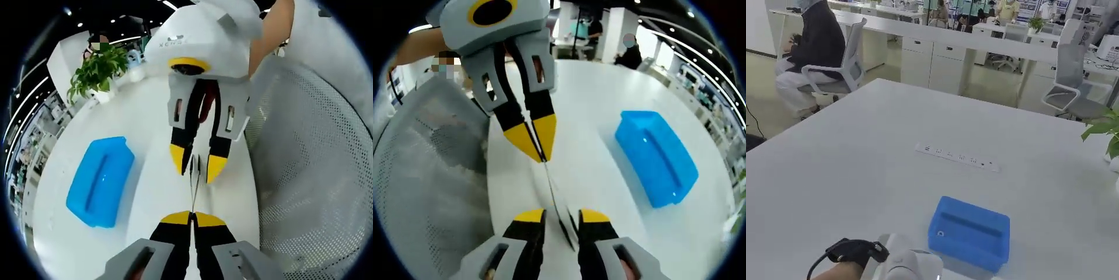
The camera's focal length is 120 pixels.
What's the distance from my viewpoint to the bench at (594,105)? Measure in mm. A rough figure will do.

Roughly 279 mm

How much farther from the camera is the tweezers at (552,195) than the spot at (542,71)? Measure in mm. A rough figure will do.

Roughly 59 mm

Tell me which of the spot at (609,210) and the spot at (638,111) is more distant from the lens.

The spot at (638,111)

